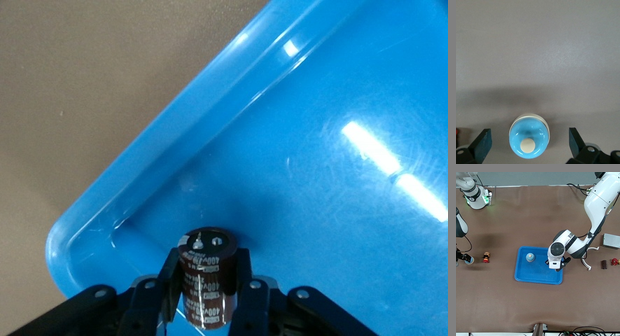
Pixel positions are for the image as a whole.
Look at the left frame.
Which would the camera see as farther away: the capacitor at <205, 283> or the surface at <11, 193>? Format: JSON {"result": "surface at <11, 193>"}
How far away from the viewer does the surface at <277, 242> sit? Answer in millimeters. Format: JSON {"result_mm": 157}
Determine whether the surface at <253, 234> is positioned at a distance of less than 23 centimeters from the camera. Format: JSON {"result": true}
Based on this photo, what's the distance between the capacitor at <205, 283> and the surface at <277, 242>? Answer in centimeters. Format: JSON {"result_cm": 5.0}
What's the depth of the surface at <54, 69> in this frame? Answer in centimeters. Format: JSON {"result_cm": 15.0}
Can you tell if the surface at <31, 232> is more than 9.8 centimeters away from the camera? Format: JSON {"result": true}
